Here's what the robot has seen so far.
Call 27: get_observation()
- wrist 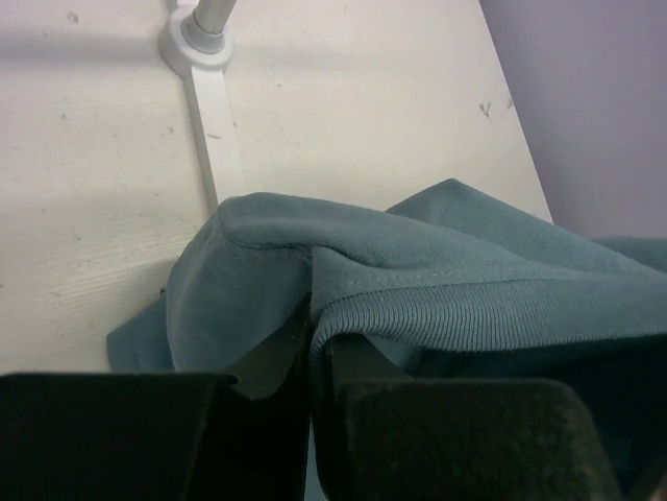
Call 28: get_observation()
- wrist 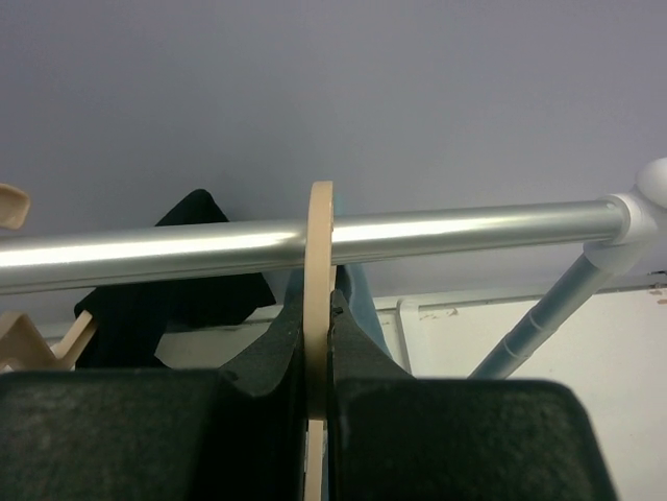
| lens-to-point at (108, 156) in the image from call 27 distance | 31 centimetres. |
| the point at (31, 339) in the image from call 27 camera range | 26 centimetres. |
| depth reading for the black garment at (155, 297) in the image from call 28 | 30 centimetres. |
